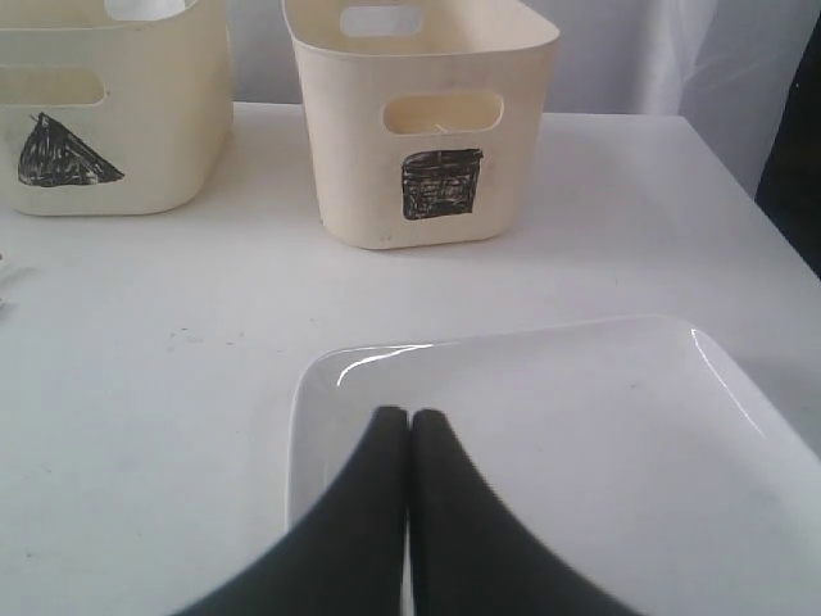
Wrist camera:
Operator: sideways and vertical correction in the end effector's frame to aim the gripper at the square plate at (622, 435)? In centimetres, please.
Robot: The gripper should go 11.5 centimetres right and 11.9 centimetres down.
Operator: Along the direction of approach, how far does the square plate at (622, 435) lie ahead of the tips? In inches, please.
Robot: 7.2 inches or so.
